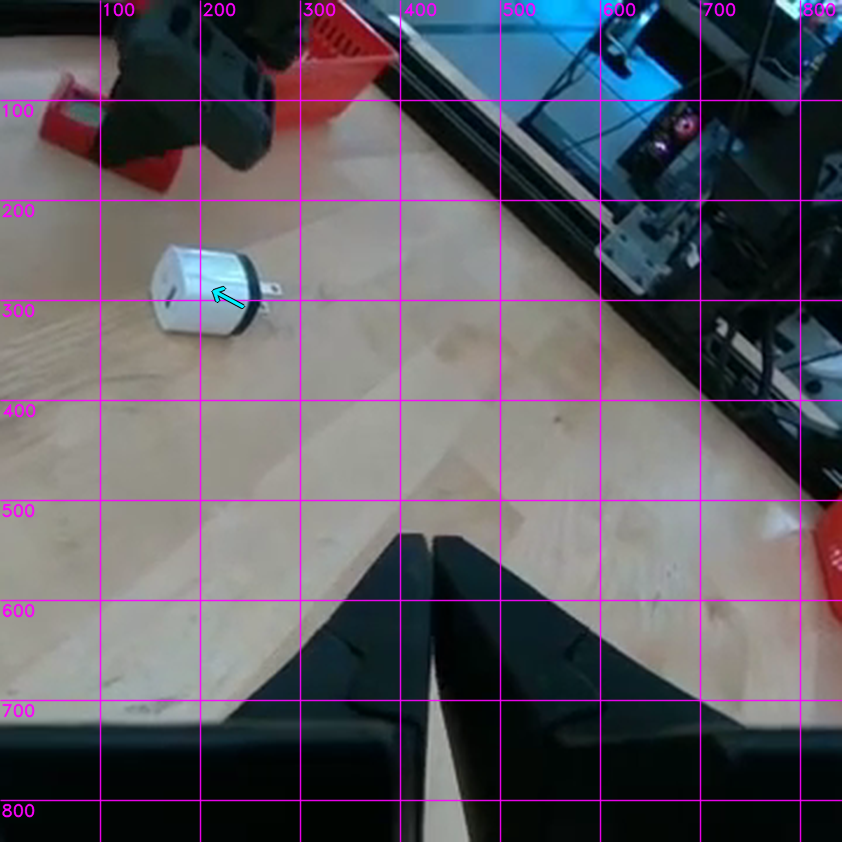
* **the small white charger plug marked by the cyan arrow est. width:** 4.7 cm
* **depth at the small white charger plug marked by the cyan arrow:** 29.6 cm
